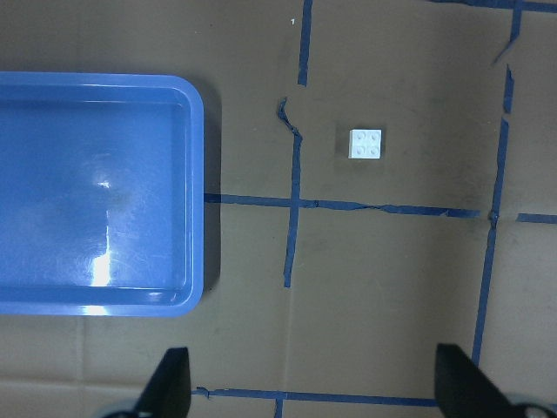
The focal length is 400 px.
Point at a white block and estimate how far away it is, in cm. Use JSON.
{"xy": [364, 147], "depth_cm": 44.8}
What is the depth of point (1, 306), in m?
0.451
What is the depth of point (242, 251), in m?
0.479
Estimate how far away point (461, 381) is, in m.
0.124
